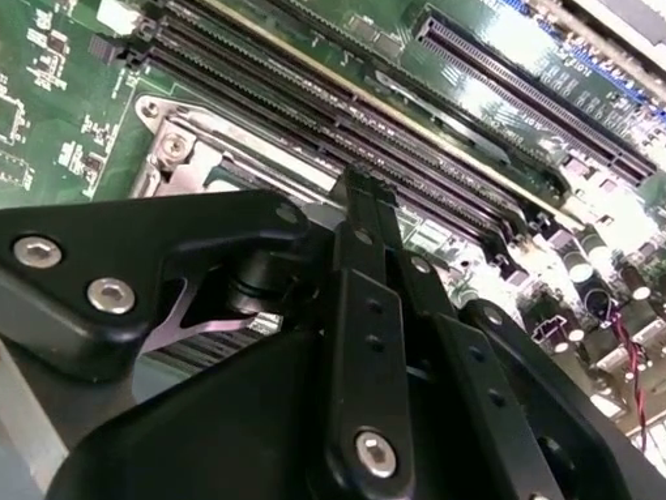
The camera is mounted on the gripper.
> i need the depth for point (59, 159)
18 centimetres.
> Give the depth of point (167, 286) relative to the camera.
9 centimetres.
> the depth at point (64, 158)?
18 centimetres.
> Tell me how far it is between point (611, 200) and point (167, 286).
16 centimetres.
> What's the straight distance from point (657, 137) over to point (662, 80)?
9 centimetres.
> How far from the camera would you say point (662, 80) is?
9 centimetres.
